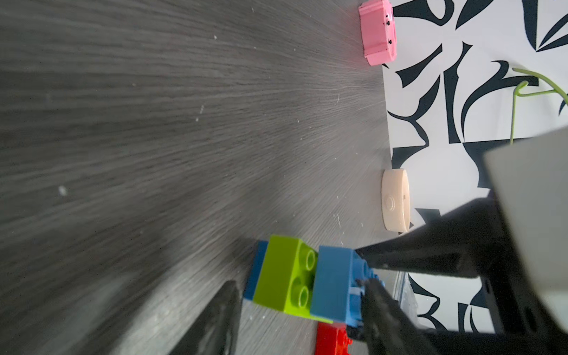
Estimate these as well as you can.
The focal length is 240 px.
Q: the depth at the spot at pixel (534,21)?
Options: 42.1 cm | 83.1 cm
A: 42.1 cm
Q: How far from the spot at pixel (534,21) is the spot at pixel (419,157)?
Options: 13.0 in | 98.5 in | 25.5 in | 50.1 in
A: 13.0 in
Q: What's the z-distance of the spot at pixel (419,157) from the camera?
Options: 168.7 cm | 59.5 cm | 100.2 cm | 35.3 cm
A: 59.5 cm
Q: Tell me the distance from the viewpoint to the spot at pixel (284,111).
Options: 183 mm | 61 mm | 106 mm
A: 183 mm
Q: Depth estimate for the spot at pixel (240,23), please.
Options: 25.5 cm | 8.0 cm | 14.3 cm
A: 14.3 cm
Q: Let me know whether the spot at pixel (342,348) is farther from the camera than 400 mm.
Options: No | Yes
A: No
